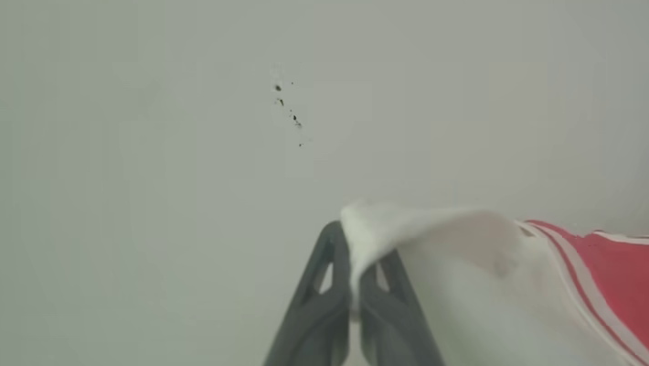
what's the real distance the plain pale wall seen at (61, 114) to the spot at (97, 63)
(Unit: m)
I'd say 0.050 m.
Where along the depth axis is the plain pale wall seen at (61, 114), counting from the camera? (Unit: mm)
Roughly 375 mm from the viewpoint.
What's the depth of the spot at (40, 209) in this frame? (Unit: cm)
35.6 cm or so.
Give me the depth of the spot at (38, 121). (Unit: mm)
About 374 mm.
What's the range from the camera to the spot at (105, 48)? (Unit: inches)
The depth is 14.8 in.
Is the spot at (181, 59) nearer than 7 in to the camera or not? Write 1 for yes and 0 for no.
0
